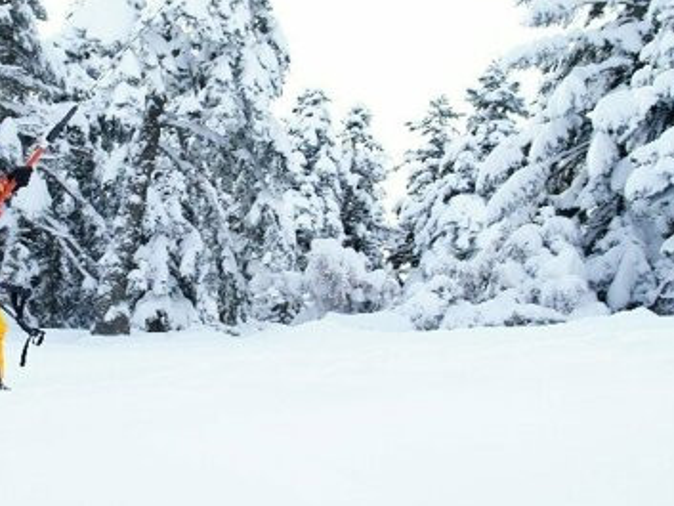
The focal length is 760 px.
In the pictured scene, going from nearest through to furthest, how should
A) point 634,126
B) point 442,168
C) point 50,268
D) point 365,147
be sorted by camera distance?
1. point 634,126
2. point 50,268
3. point 442,168
4. point 365,147

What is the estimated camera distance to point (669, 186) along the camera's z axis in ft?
39.5

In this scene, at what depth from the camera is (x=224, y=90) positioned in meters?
13.7

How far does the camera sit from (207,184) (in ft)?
50.7

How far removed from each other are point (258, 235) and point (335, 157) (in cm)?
1988

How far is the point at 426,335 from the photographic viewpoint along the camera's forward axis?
7.13 m

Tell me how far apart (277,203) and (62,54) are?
6.82 metres

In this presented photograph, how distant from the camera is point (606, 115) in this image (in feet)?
41.5

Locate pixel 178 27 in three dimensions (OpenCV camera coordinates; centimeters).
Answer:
(-276, -395, 1281)

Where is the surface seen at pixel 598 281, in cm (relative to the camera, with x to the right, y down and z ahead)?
(442, 44, 1413)

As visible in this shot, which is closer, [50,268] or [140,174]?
[140,174]

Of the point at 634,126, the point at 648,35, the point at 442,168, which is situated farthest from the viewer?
the point at 442,168

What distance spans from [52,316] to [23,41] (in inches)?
330

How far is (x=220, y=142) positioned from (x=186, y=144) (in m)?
1.15

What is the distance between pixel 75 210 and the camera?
20.2 meters

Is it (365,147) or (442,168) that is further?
(365,147)

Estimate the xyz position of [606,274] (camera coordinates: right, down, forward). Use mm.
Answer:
(4534, 311, 14071)

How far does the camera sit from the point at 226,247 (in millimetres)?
16703

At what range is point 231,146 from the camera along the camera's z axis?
1493 cm

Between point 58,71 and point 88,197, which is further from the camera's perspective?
point 88,197

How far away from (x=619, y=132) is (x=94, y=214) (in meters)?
12.3

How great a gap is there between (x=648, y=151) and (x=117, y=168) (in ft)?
30.6

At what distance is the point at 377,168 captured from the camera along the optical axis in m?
38.9
